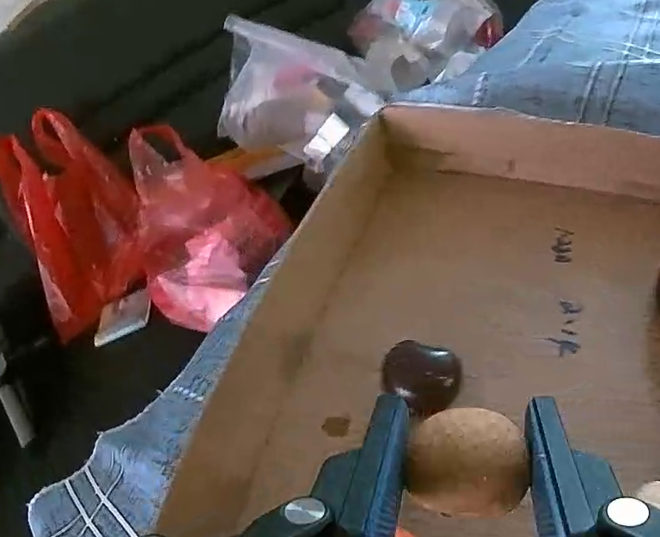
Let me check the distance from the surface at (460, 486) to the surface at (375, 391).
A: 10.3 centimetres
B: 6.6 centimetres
A: 10.3 centimetres
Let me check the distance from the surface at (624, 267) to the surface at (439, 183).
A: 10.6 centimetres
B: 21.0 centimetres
A: 10.6 centimetres
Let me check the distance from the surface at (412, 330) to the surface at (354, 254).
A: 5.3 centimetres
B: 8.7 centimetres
A: 5.3 centimetres
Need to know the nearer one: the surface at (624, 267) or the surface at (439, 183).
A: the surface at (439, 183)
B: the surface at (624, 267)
B: the surface at (624, 267)
